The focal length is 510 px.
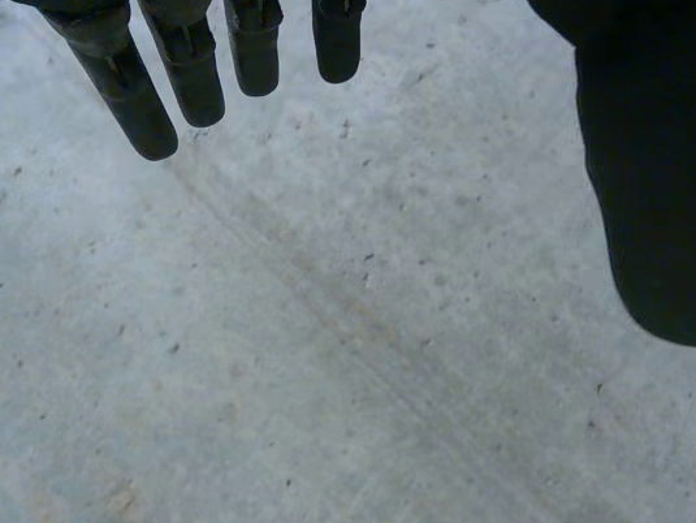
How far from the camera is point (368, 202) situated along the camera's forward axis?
585 millimetres

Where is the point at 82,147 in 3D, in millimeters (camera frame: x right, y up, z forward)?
(-319, 137, 618)

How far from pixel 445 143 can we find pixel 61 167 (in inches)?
18.02

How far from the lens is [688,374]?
0.497 m

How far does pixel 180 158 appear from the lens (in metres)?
0.613

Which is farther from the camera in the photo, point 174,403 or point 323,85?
point 323,85

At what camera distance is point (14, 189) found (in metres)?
0.591

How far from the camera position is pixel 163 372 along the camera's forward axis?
49.4cm

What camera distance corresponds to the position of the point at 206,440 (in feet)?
1.528

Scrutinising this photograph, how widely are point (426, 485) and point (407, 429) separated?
51 millimetres

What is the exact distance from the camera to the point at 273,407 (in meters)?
0.480

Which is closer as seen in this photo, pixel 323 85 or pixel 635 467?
pixel 635 467

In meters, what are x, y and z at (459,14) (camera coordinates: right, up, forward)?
(0.159, 0.352, 0.730)

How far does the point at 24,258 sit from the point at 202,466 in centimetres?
30.2

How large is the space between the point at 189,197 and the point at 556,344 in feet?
1.406

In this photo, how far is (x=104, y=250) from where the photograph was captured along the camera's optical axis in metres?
0.555

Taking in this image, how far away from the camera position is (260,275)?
0.543m

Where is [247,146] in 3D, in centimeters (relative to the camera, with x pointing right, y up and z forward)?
(-12.1, 13.8, 62.0)

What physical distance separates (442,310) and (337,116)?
28.2 centimetres

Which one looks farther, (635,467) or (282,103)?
(282,103)

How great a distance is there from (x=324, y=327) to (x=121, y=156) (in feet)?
1.071
